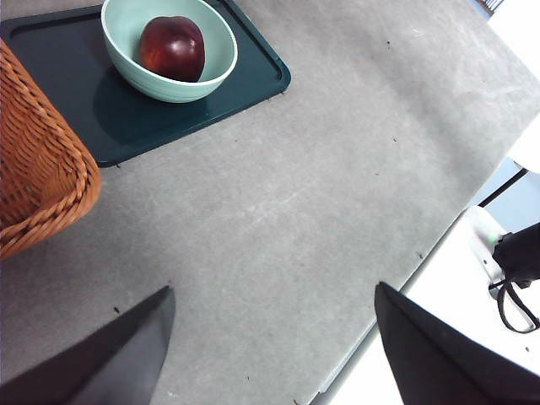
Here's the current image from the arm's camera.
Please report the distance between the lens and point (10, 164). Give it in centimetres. Depth: 28.6 centimetres.
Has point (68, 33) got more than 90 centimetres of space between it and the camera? No.
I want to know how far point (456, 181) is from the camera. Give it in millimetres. I'd say 528 millimetres.
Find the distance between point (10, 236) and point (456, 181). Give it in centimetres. About 50.6 centimetres.
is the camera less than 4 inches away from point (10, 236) No.
